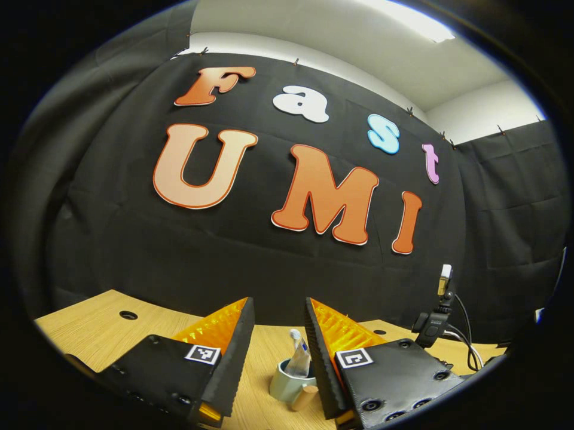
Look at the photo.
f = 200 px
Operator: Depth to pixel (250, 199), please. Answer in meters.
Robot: Looking through the camera, pixel (250, 199) is about 0.576 m away.
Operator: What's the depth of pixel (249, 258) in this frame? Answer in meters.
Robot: The depth of pixel (249, 258) is 0.564 m.
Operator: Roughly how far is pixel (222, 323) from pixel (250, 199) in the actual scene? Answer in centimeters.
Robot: Between pixel (222, 323) and pixel (250, 199), the distance is 50.2 cm.
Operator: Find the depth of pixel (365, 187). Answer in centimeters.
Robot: The distance between the lens and pixel (365, 187) is 68.9 cm.
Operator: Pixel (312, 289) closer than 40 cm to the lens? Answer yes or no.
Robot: no
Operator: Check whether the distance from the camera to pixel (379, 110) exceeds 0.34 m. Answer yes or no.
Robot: yes
